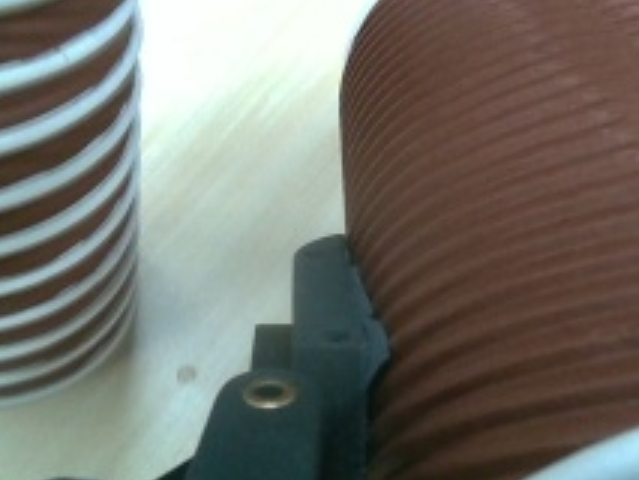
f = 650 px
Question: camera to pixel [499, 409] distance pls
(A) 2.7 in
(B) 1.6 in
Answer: A

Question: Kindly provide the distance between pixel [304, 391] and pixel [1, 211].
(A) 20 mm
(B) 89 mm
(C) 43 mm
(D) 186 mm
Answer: B

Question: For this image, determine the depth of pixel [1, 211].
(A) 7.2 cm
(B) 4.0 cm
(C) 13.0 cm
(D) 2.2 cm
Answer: C

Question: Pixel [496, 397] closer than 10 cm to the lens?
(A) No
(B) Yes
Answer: B

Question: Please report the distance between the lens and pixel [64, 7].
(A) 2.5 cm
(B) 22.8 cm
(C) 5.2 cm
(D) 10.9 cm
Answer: D

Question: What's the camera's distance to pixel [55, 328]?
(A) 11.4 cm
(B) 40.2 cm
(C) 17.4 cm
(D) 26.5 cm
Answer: C

